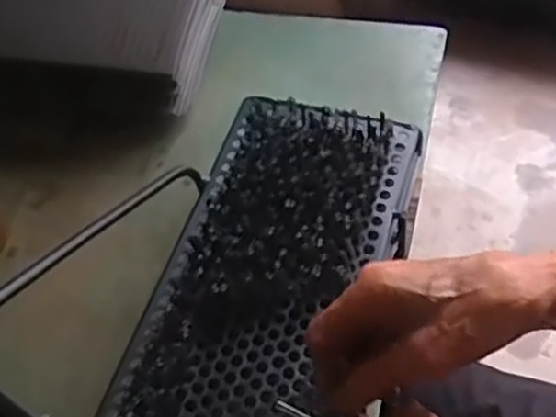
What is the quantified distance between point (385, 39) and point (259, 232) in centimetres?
30.6

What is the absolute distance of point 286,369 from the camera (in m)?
0.432

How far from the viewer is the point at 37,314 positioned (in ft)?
1.736

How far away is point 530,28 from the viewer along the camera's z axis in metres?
1.508

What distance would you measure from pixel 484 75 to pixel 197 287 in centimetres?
123.6

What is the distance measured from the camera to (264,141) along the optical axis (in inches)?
20.51

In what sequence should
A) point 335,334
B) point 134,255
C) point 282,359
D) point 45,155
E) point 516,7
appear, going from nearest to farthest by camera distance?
point 335,334, point 282,359, point 134,255, point 45,155, point 516,7

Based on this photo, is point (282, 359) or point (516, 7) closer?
point (282, 359)

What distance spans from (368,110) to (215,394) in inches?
12.94

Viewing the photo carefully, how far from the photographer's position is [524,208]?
4.182ft

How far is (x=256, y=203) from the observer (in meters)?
0.480

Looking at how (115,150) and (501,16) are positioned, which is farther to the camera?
(501,16)

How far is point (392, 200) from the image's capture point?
0.491m

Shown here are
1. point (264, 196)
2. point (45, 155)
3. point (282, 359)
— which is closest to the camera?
point (282, 359)

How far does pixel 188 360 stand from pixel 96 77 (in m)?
0.287

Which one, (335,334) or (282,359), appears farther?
(282,359)

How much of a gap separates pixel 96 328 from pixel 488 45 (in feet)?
4.350

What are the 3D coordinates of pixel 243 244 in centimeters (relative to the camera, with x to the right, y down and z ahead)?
(-2.3, 2.5, 46.6)

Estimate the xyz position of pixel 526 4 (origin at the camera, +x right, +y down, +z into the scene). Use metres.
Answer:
(0.534, -0.439, 1.478)

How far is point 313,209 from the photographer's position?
47.3 cm

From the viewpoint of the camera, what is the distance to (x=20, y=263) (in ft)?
1.984

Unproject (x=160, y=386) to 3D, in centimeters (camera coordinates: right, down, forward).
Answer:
(-7.0, 10.7, 41.4)

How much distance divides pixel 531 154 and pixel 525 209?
0.151 meters
